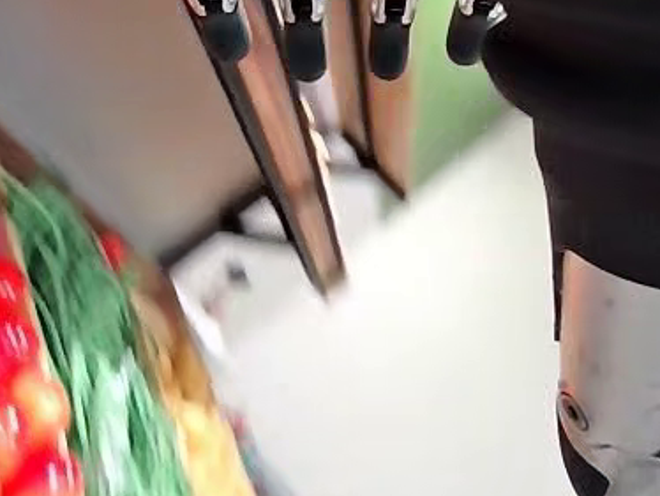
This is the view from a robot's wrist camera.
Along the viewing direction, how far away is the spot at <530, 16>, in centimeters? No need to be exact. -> 6 centimeters
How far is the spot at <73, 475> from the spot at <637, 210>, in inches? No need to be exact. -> 17 inches
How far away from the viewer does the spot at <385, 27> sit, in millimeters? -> 175 millimeters
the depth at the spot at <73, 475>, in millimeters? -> 392 millimeters
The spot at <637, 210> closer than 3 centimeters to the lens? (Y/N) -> N
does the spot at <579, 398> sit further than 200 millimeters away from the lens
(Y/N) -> N
